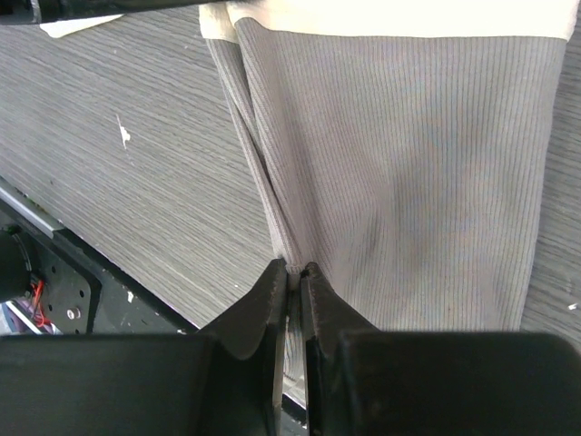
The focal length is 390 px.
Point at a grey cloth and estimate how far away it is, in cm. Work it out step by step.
Location: (394, 126)
Opposite edges: (251, 169), (541, 188)
Apparent span = sqrt((541 - 251)^2 + (188 - 169)^2) = 291 px
Actual span ≈ 11.3 cm
Distance from the camera = focal length * actual span / apparent span = 390 * 11.3 / 291 = 15.1 cm
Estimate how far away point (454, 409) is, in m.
0.031
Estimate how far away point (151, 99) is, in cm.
24.7
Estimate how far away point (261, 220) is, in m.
0.221
